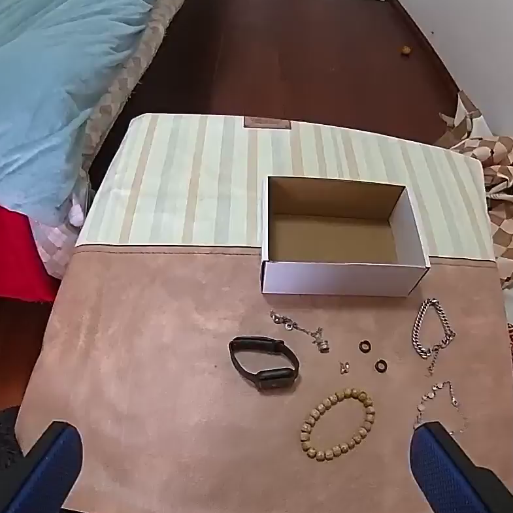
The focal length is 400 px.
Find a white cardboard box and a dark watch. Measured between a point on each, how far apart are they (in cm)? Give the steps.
White cardboard box: at (332, 237), depth ≈ 49.2 cm
Dark watch: at (271, 378), depth ≈ 38.6 cm
Offset in the image plane ≈ 17.9 cm
Depth offset = 49.2 − 38.6 = 10.6 cm
Total distance = √(offset in the image plane² + depth offset²) = √(17.9² + 10.6²) = 20.8 cm
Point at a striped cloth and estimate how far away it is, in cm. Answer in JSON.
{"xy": [183, 178], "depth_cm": 53.6}
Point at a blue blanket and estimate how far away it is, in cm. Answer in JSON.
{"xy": [46, 6], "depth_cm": 60.6}
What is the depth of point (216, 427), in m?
0.392
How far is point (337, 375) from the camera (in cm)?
41.7
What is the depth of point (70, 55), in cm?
49.3
